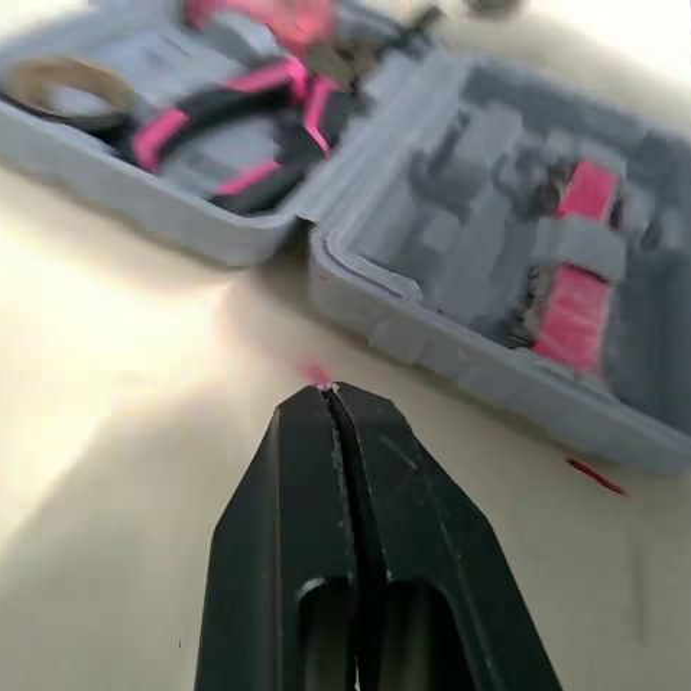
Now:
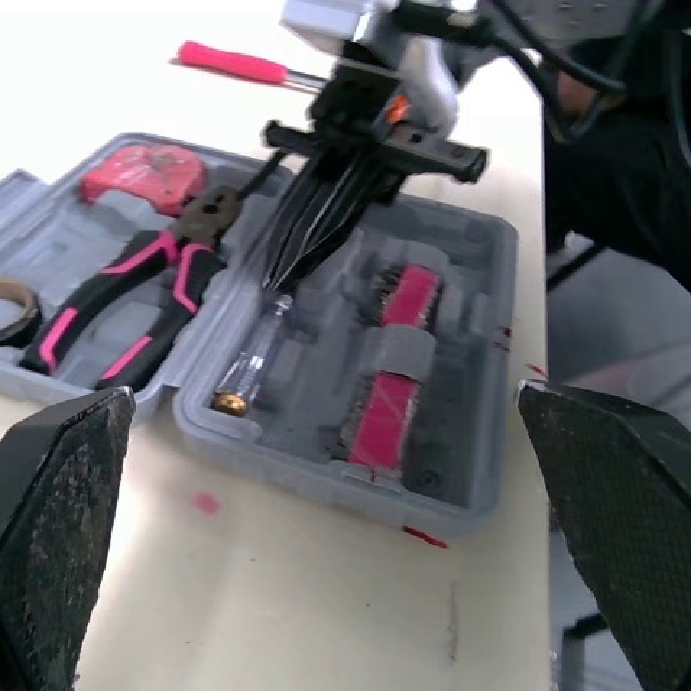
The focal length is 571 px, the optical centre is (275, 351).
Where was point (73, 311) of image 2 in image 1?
[181, 115]
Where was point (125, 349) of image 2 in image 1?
[243, 171]
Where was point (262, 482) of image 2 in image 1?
[409, 363]
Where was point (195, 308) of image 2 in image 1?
[329, 147]
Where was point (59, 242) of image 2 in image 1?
[157, 53]
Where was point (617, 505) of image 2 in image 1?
on the gripper
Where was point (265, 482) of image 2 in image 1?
[413, 364]
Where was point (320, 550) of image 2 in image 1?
[487, 459]
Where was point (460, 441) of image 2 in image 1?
[658, 366]
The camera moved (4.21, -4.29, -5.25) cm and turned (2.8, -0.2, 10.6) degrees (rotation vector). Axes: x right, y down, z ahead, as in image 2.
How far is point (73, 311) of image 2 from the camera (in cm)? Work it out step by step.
Same point in image 1: (181, 115)
Lens distortion: small
Without the rotation = (181, 115) rotated by (-2.8, 0.2, -10.6) degrees = (146, 168)
Shift in y = 168 - 311 = -143 px
Pixels from centre = 168 - 351 = -183 px
Depth = (focal length * move down - pixels from centre * move ahead) / shift = (571 * (-4.29) - (-183) * (-5.25)) / (-143) = (-2449.59 - 960.75) / (-143) = -3410.34 / (-143) = 23.8 cm
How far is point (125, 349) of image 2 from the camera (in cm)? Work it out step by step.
Same point in image 1: (243, 171)
Lens distortion: small
Without the rotation = (243, 171) rotated by (-2.8, 0.2, -10.6) degrees = (216, 210)
Shift in y = 210 - 349 = -139 px
Pixels from centre = 210 - 351 = -141 px
Depth = (focal length * move down - pixels from centre * move ahead) / shift = (571 * (-4.29) - (-141) * (-5.25)) / (-139) = (-2449.59 - 740.25) / (-139) = -3189.84 / (-139) = 22.9 cm
